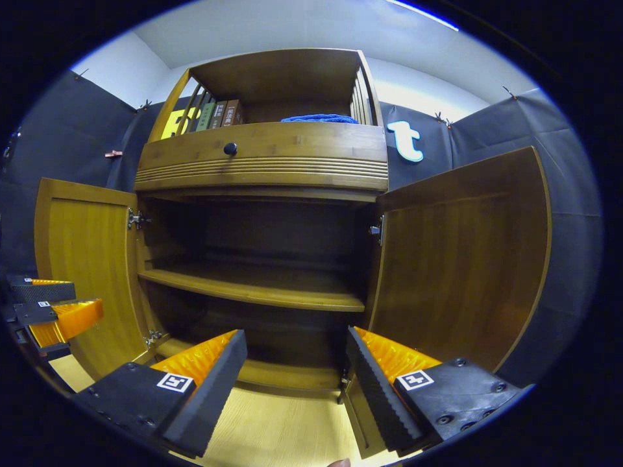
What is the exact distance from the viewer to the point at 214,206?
751mm

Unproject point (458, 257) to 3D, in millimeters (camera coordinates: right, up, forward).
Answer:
(135, -23, 155)

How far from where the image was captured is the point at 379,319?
0.316 metres

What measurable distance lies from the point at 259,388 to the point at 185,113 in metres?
1.060

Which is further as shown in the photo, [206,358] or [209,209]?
[209,209]

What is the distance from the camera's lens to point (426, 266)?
0.209 metres

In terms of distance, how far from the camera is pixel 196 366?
0.259ft

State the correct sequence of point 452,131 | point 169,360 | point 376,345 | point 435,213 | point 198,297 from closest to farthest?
point 169,360 → point 376,345 → point 435,213 → point 198,297 → point 452,131

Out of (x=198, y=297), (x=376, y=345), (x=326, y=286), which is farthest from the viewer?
(x=198, y=297)

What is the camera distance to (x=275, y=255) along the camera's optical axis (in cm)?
75.1

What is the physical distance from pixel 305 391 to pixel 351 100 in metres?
1.211

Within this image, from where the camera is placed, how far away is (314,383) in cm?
43.2

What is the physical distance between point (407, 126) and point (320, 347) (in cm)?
128.8

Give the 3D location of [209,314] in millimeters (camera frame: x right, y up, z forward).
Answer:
(-430, -398, 753)

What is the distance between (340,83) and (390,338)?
0.899m

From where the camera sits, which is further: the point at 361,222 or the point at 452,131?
the point at 452,131

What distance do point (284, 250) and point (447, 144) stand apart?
3.868ft

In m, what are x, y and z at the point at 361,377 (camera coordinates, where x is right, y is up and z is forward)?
(0.033, -0.097, 0.094)

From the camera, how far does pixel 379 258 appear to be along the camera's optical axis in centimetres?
34.2

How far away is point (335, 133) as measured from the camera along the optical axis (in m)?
0.355

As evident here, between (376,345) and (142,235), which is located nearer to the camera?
(376,345)

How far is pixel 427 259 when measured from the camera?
0.680ft

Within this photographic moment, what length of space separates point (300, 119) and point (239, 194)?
0.264 meters
